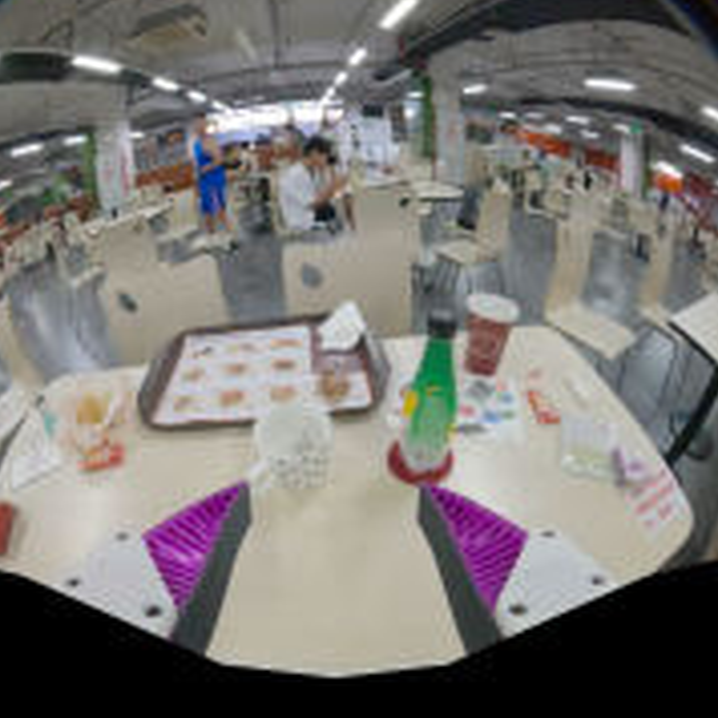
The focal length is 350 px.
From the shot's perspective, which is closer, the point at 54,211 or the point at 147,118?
the point at 54,211

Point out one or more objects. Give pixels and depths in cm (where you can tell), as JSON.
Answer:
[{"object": "green bottle", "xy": [429, 401], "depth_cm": 34.7}, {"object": "white mug", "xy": [296, 449]}, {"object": "tray", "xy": [256, 377], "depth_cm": 58.5}]

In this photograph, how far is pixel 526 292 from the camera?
2.714 m

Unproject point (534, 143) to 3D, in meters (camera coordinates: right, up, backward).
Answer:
(3.968, 4.719, -5.930)

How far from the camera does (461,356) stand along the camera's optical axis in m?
0.639

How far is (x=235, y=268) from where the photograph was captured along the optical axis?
321.5 centimetres

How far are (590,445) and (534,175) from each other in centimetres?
552.8

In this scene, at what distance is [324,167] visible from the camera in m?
2.279

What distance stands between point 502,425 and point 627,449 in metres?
0.222

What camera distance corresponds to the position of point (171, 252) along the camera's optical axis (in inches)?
140.31

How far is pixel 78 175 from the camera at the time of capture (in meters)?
4.617

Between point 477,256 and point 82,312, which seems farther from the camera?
point 82,312

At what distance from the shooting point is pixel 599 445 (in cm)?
44.0

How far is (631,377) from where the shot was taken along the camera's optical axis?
1760mm

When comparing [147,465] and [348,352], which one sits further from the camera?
[348,352]

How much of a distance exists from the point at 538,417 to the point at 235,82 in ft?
26.149

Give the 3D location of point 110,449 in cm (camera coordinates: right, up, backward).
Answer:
(-38.4, -14.4, -43.6)

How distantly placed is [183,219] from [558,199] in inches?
170.82
